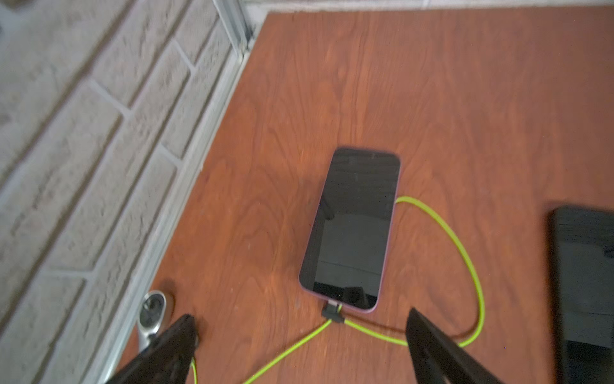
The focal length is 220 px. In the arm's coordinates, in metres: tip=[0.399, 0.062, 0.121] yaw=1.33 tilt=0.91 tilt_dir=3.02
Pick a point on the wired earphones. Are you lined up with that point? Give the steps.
Wired earphones: at (448, 232)
Spot straight below the gripper: (321, 311)
Offset right in the picture ≈ 0.120 m
Offset up in the picture ≈ 0.060 m
Picture right, in the arm's axes = (cos(yaw), sin(yaw)) = (cos(1.33), sin(1.33)) = (0.238, 0.971)
Picture up, in the arm's axes = (-sin(yaw), cos(yaw)) = (-0.971, 0.238)
Move = offset right × picture right + offset up × picture up = 0.120 × (0.238, 0.971) + 0.060 × (-0.971, 0.238) = (-0.030, 0.131) m
New position = tip + move = (0.399, 0.062) + (-0.030, 0.131) = (0.369, 0.193) m
Distance to move = √((-0.030)² + 0.131²) = 0.134 m
Lined up (within 0.02 m)? 0.134 ≥ 0.02, so no
